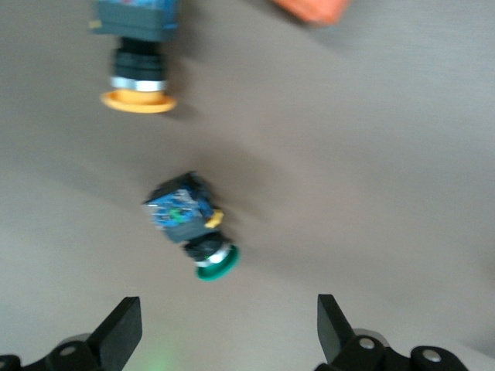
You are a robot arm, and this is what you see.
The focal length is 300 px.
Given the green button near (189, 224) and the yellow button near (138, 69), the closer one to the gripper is the green button.
